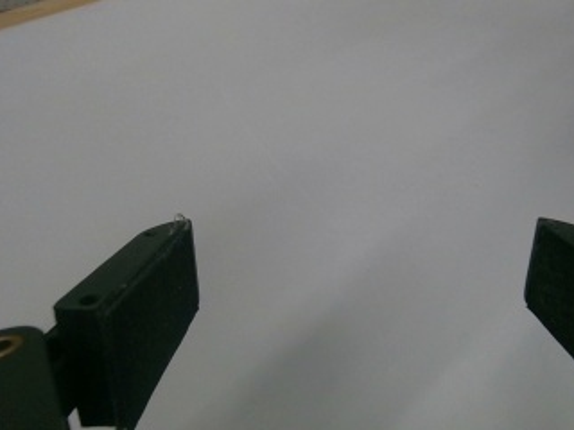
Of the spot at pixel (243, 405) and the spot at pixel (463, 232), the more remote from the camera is the spot at pixel (463, 232).
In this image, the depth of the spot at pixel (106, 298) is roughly 2.5 inches.
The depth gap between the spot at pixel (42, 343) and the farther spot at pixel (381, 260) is 4.1 inches.
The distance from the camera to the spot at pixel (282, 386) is 5.6 inches.
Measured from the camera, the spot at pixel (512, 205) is 7.1 inches away.
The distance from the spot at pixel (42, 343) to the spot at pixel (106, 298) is 0.5 inches.
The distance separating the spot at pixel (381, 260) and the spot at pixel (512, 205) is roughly 2.9 inches.
